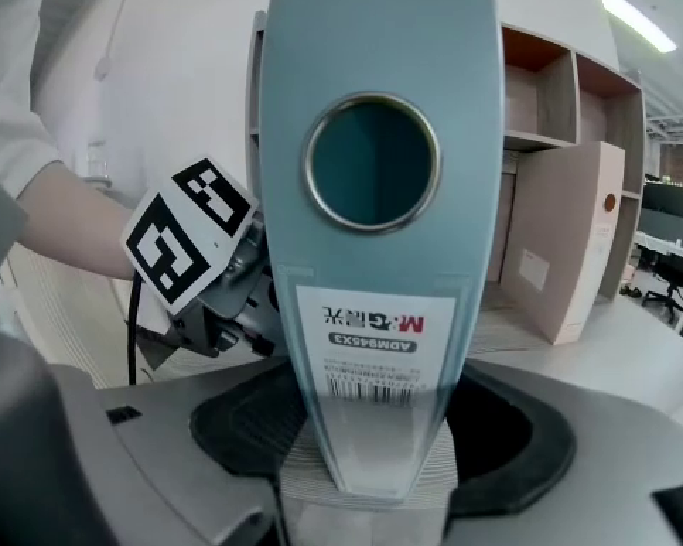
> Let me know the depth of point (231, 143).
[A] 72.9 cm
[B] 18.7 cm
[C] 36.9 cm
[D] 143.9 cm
C
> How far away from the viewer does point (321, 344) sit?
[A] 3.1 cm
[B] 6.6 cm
B
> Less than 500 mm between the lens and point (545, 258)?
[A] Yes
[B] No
A
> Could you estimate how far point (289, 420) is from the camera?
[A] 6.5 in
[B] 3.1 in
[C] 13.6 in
B
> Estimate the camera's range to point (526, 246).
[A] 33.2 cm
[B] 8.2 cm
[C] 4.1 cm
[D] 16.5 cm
A
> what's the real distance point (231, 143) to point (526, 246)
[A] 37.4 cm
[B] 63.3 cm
B
